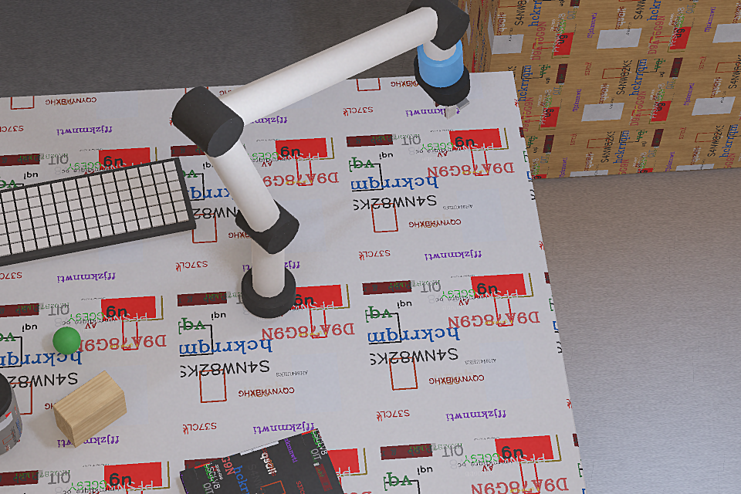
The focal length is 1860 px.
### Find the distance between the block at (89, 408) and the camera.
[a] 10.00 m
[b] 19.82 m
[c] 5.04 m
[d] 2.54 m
d

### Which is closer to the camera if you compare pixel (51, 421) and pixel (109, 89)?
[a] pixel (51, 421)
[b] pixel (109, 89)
a

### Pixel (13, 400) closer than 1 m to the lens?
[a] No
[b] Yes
a

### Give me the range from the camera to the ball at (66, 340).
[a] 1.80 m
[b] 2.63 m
b

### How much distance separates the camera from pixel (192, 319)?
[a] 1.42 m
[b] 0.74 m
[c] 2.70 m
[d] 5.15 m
c

